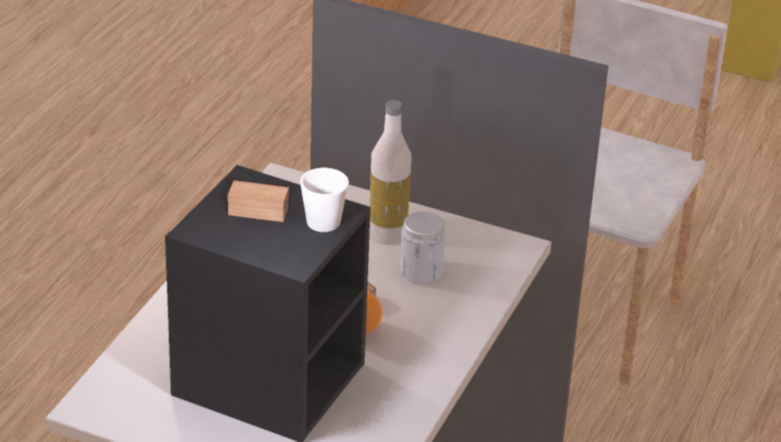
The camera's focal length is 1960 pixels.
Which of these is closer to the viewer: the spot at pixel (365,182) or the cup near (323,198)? The cup near (323,198)
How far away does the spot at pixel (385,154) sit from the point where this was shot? 371 centimeters
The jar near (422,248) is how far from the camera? 367 centimeters
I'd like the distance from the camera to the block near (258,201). 326 centimeters
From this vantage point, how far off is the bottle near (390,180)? 373 centimeters
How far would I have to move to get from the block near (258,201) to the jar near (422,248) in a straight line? 50 centimeters
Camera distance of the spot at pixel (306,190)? 321 centimeters
